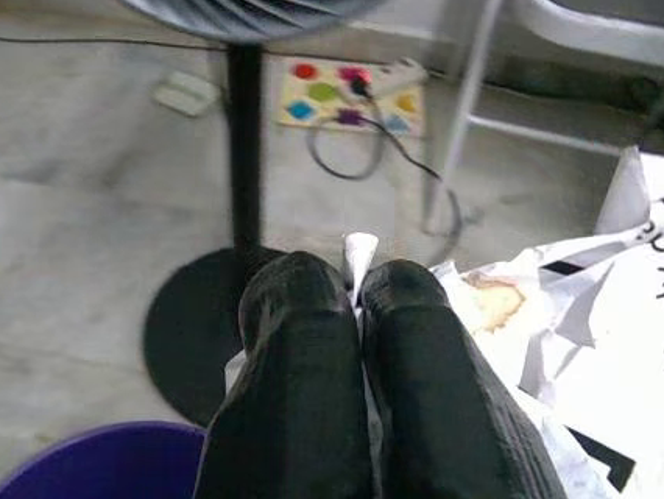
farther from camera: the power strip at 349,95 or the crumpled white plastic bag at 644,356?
The power strip.
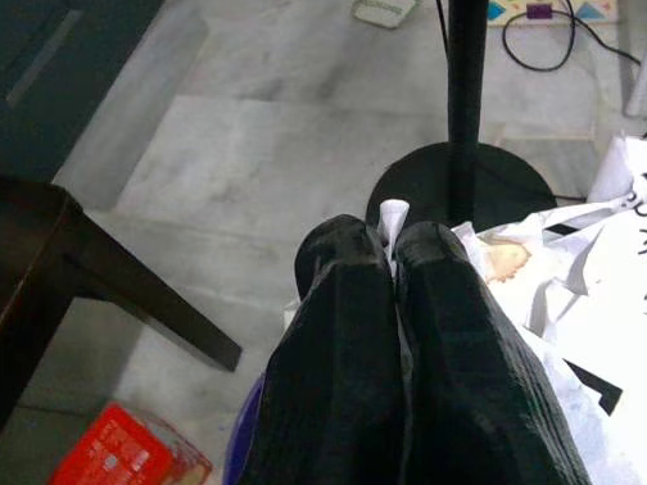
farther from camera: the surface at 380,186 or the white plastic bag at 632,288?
The surface at 380,186.
